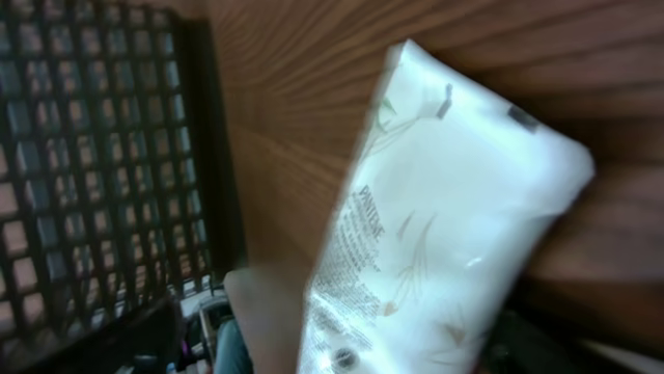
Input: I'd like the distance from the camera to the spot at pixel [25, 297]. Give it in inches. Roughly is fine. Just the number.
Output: 12
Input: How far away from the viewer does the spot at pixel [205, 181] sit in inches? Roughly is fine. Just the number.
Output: 16
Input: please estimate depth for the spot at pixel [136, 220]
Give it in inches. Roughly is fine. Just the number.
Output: 14
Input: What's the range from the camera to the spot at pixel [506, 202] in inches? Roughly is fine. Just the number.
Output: 3
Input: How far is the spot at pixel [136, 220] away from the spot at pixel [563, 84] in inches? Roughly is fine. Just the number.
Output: 15
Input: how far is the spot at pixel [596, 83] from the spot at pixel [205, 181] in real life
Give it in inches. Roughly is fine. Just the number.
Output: 15
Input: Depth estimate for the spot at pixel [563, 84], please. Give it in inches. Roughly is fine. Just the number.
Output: 3
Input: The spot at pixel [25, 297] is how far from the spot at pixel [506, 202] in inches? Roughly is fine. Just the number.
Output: 17
